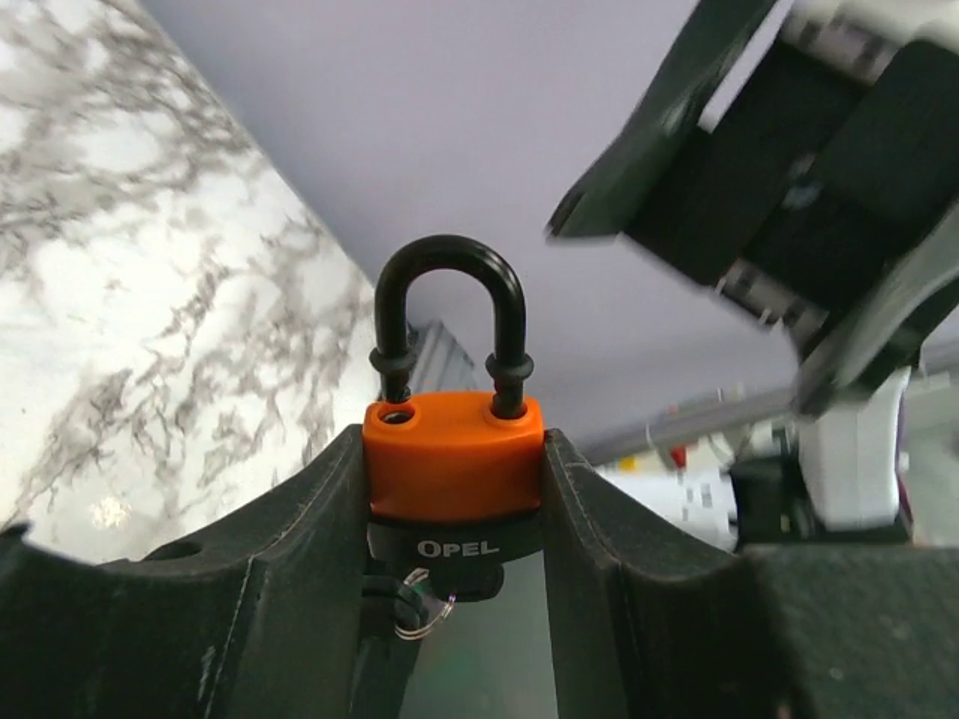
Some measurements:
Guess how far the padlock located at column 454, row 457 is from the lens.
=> The estimated depth of the padlock located at column 454, row 457 from the camera is 12.8 centimeters.
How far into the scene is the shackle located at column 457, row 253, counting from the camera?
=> Seen from the camera, the shackle located at column 457, row 253 lies at a depth of 11.6 centimeters.
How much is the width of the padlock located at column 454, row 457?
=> The padlock located at column 454, row 457 is approximately 4.0 centimeters in width.
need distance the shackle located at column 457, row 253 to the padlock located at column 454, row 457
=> The straight-line distance between the shackle located at column 457, row 253 and the padlock located at column 454, row 457 is 4.4 centimeters.
